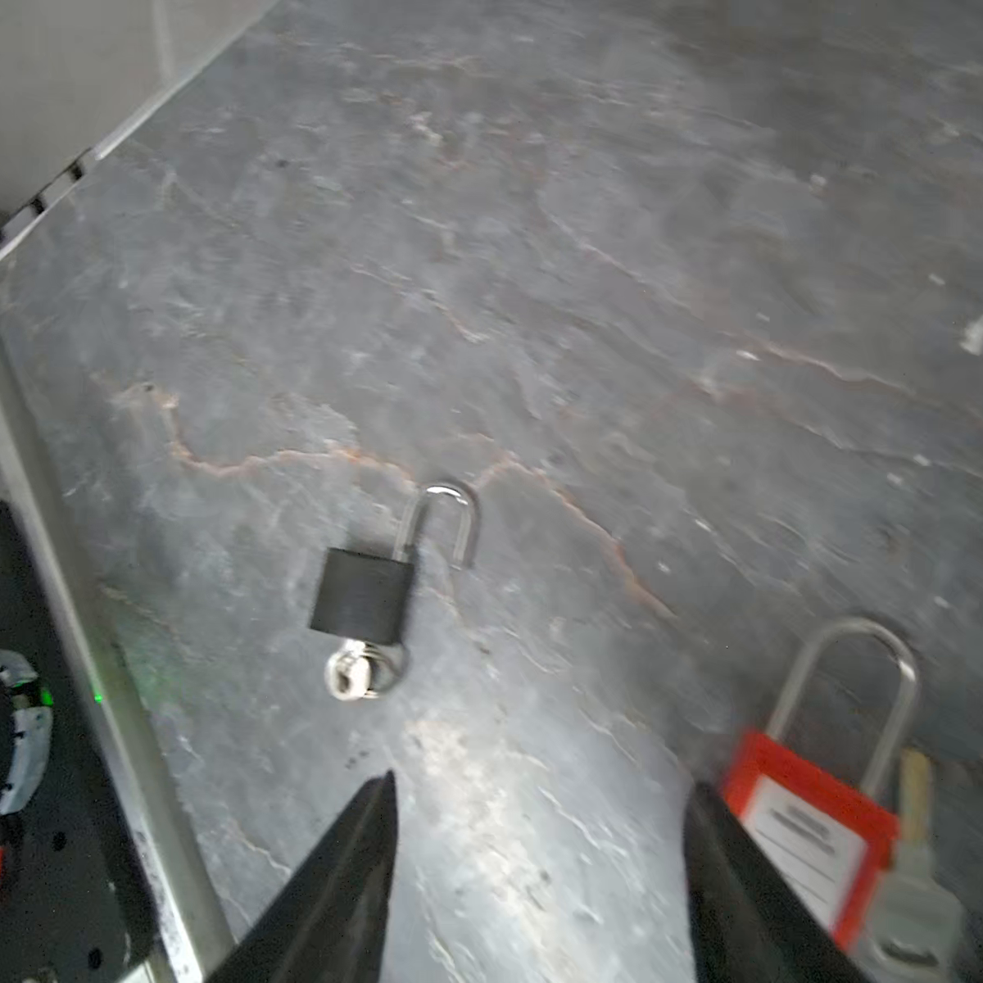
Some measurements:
Taking the black padlock seen at (x=362, y=595) as the fixed target, in which direction, right or left, must the key seen at (x=908, y=939) travel within the frame?
left
In this photo, which way must the key seen at (x=908, y=939) travel vertically to reach the black padlock seen at (x=362, y=595): up or down?
up
Judging by the photo, is the black padlock seen at (x=362, y=595) more to the left or more to the right than the red padlock seen at (x=821, y=827)?
left
gripper goes 0.035 m forward, fingertips short of the key seen at (x=908, y=939)? Write 1 for yes and 0 for no.
0
If the gripper were moved 0.07 m forward, would its fingertips stop short of the black padlock seen at (x=362, y=595)? Write 1 for yes and 0 for no.
1
